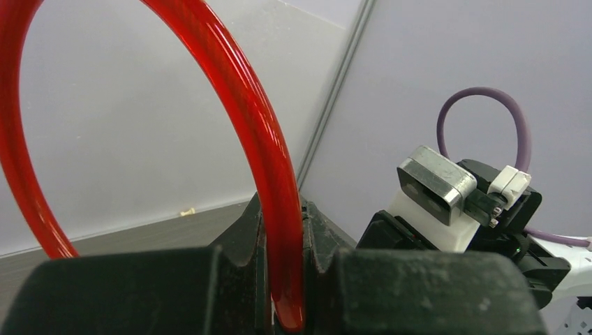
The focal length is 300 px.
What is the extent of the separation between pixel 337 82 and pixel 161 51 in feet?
1.903

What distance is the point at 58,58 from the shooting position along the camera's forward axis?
0.483 m

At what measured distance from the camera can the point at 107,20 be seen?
50.1 centimetres

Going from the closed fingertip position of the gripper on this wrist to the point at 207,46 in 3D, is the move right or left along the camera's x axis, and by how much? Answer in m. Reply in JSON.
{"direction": "left", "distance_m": 0.020}

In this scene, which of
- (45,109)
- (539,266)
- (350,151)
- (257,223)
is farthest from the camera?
(350,151)

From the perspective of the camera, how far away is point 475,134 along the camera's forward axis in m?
0.764

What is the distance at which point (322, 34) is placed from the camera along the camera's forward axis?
0.863 m

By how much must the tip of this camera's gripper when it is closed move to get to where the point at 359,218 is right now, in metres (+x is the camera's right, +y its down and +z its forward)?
(0.216, 0.152, 0.865)

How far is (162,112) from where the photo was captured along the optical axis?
2.138 feet

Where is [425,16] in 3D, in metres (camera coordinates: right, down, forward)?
(0.352, -0.412, 0.812)

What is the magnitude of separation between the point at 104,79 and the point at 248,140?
1.923 feet

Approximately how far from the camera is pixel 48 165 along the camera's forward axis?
550 mm

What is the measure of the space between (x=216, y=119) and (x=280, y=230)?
0.706m

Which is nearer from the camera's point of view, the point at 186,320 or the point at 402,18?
the point at 186,320

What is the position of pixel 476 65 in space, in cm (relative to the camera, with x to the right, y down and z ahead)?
(45.0, -25.5, 74.5)

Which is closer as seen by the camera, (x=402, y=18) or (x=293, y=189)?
(x=293, y=189)

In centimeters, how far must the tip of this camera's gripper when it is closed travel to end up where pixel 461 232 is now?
12.4

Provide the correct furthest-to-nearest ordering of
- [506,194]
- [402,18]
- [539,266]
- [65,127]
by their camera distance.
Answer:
1. [402,18]
2. [65,127]
3. [539,266]
4. [506,194]

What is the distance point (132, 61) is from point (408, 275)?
2.134 feet

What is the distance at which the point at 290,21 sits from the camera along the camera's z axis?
0.764 m

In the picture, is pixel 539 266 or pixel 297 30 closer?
pixel 539 266

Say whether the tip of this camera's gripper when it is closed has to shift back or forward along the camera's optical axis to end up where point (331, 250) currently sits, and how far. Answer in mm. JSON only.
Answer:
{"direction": "back", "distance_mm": 67}

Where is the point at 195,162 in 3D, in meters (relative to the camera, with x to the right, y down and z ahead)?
(-0.260, -0.015, 0.782)

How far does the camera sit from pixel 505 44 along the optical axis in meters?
0.701

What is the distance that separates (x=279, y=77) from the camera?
0.833 meters

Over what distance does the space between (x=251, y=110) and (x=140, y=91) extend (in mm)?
610

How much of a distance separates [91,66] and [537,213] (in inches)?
38.36
